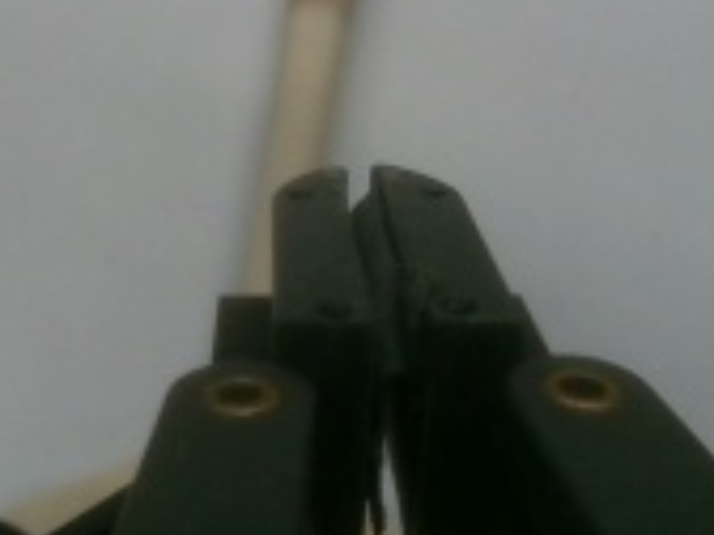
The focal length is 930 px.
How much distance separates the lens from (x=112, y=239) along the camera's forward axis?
0.210 metres

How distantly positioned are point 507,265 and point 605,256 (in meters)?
0.023

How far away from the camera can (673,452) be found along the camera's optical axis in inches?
2.65

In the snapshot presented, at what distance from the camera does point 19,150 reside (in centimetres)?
21.9

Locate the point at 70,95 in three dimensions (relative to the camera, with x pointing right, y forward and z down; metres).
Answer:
(-0.074, 0.229, -0.044)

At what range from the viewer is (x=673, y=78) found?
9.82 inches

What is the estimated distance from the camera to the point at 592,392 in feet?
0.243

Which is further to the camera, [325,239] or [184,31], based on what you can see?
[184,31]

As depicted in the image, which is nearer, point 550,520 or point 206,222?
point 550,520

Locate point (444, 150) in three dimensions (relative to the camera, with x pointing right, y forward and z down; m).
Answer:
(0.021, 0.231, -0.029)

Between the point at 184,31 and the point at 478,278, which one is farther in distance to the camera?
the point at 184,31

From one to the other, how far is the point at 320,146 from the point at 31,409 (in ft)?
0.288

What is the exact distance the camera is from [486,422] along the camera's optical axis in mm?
79

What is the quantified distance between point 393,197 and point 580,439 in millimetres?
44

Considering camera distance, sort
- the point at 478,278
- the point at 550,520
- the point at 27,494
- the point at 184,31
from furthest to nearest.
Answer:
the point at 184,31, the point at 27,494, the point at 478,278, the point at 550,520

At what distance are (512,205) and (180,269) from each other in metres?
0.080

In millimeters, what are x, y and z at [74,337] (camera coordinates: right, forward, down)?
(-61, 197, 15)

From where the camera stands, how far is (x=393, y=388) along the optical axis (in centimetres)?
8.6

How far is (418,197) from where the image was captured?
0.349 ft

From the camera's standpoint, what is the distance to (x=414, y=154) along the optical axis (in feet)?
0.753

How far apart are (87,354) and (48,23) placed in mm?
100

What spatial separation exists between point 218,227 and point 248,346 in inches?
5.20

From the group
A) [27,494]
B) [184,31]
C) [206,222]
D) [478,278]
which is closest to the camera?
[478,278]
